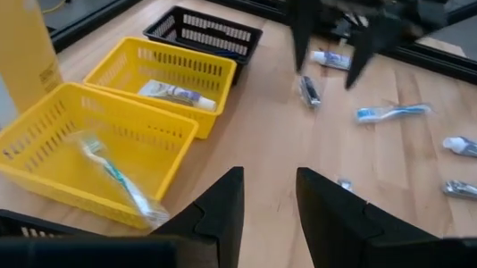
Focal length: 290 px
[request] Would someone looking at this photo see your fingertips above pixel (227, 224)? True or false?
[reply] true
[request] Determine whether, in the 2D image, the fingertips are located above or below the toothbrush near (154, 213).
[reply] above
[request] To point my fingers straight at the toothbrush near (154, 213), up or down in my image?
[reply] down
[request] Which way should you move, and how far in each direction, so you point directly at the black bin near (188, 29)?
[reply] 110 millimeters left, 51 millimeters up
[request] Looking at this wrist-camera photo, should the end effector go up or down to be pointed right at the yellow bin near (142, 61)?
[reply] up
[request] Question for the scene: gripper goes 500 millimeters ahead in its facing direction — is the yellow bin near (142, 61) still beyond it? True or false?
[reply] false
